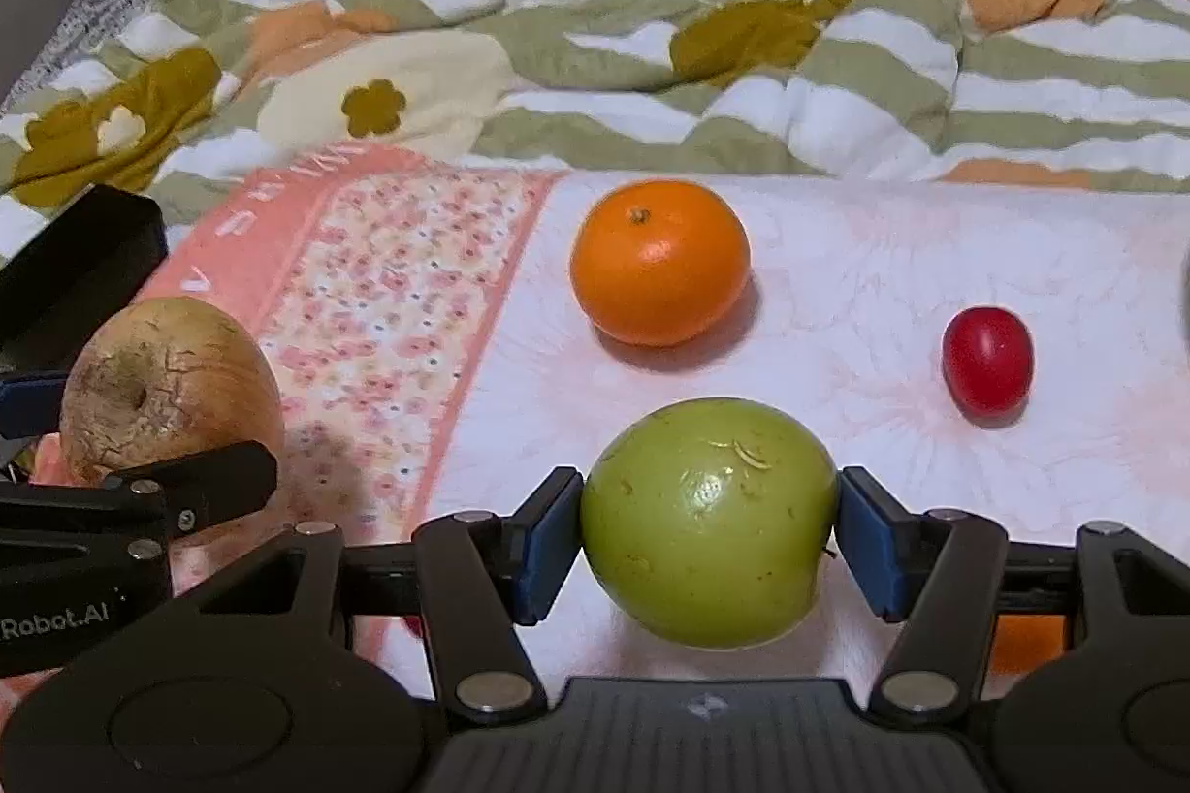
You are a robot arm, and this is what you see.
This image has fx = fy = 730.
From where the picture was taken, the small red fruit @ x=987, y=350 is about 21 centimeters away.
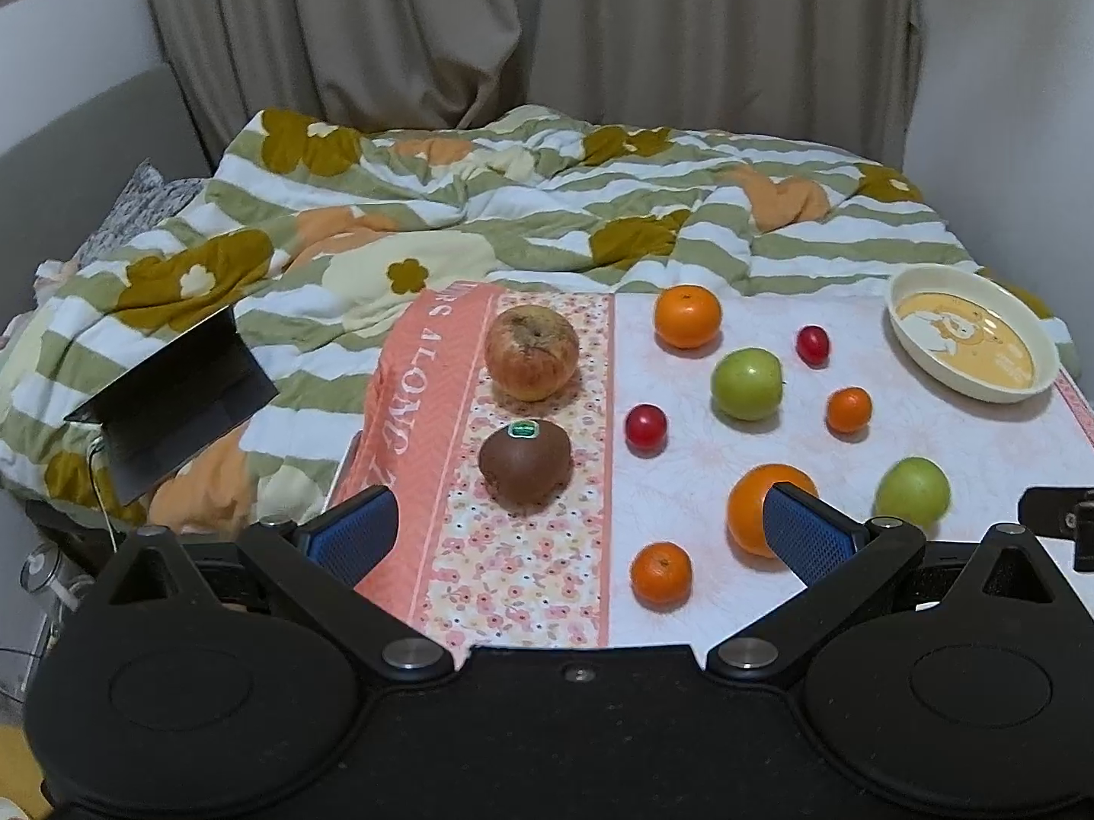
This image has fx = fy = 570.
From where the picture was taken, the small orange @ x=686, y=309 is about 46 centimeters away.
